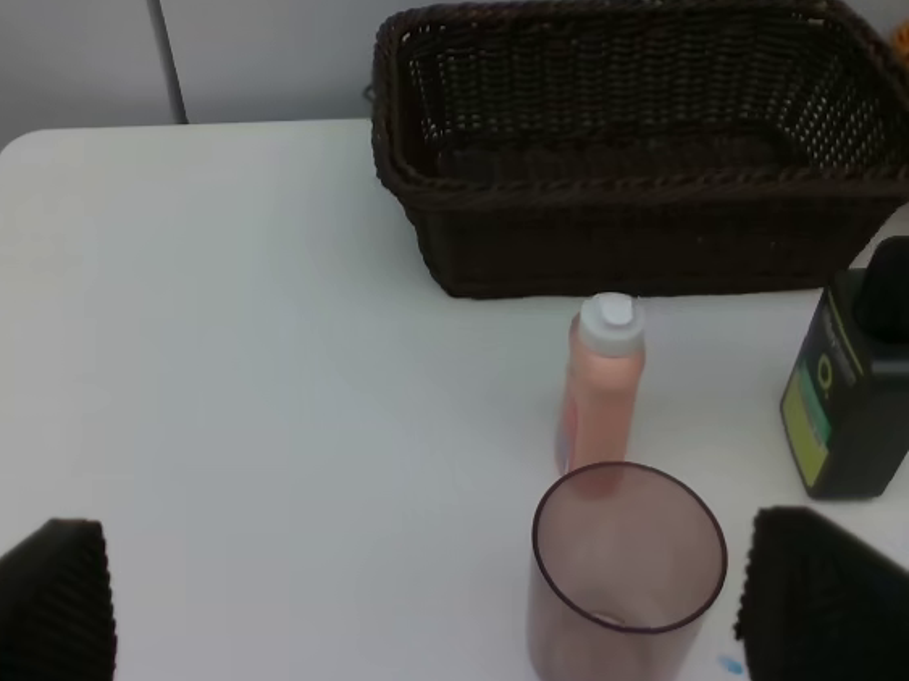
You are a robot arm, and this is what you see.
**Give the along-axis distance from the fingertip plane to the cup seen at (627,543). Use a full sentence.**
The forward offset of the cup seen at (627,543) from the gripper's fingertips along the tool axis is 24cm.

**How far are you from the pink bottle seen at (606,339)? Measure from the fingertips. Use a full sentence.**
The Euclidean distance from the gripper fingertips to the pink bottle seen at (606,339) is 30cm.

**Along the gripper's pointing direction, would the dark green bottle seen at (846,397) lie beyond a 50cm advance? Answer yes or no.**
No.

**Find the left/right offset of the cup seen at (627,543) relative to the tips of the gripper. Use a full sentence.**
The lateral move that lines the hand up with the cup seen at (627,543) is 9cm right.

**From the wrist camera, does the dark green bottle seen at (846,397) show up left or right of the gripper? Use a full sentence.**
To center on the dark green bottle seen at (846,397), the arm must translate right.

